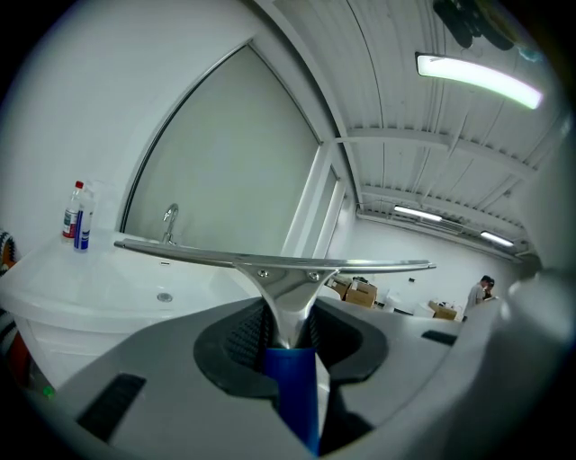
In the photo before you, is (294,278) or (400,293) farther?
(400,293)

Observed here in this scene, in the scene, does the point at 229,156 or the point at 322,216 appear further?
the point at 322,216

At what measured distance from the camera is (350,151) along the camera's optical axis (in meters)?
1.93

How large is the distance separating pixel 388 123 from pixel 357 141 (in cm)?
51.4

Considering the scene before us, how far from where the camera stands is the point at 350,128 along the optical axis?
1669mm

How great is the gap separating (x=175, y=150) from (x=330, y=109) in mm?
1710

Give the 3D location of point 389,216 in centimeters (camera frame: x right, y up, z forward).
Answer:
(324.1, 44.3, 375.4)

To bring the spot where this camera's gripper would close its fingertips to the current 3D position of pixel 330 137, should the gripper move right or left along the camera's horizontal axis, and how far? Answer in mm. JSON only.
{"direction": "right", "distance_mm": 611}

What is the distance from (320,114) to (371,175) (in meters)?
1.92

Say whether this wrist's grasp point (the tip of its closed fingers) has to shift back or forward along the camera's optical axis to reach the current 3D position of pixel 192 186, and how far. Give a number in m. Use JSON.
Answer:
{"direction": "forward", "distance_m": 0.654}

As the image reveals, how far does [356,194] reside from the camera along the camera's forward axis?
11.322 ft

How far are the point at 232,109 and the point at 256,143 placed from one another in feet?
1.11

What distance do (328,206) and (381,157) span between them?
1.36 meters

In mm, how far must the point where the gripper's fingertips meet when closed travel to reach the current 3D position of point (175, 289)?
606

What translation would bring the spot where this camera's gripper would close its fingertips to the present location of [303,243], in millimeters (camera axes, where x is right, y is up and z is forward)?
(207, -136, 1702)

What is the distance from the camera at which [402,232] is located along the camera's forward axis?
3612 millimetres

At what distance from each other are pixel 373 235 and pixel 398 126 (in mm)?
3486

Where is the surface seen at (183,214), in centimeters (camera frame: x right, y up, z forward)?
(-68.5, 10.3, 76.2)

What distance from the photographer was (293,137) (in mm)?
1369

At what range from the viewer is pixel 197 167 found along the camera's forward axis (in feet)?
2.47

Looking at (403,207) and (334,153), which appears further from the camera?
(403,207)

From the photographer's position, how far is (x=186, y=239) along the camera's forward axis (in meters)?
0.82

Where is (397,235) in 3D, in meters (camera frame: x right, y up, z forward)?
(3.515, -0.192, 3.679)

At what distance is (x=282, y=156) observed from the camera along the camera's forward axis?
1.33m

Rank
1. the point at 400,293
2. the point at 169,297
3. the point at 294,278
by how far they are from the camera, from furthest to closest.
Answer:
the point at 400,293 > the point at 169,297 > the point at 294,278

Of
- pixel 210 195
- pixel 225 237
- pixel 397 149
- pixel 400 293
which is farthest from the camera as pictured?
pixel 400 293

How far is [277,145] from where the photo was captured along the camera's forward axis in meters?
1.23
